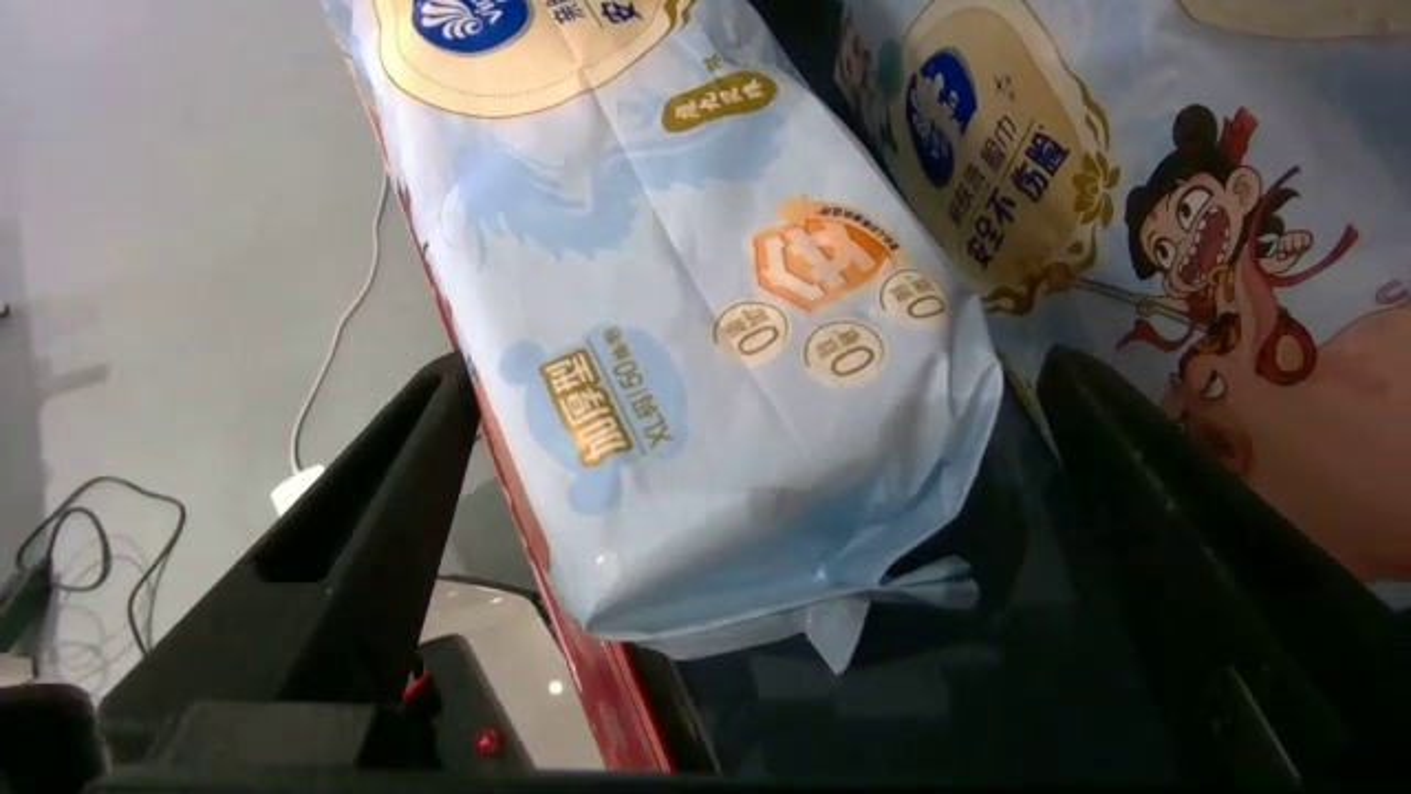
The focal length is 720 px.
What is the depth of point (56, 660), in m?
1.133
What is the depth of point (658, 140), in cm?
11.9
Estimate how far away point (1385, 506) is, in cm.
11.1
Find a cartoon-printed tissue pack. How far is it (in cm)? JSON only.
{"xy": [717, 318], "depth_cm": 10.4}
